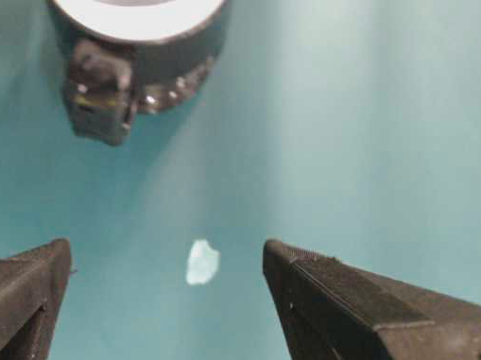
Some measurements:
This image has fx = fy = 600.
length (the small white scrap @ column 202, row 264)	0.02 metres
